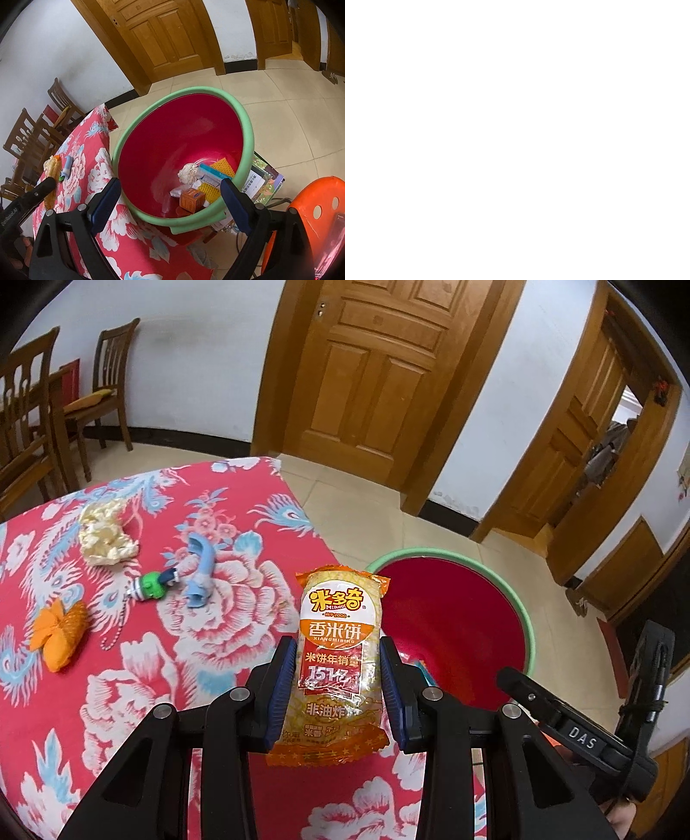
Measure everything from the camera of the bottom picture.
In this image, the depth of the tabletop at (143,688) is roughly 13.2cm.
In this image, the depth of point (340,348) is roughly 98.7cm.
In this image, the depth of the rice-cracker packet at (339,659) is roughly 10.8cm.
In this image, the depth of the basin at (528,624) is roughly 27.7cm.
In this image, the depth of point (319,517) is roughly 118.9cm.
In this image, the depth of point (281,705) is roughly 8.7cm.
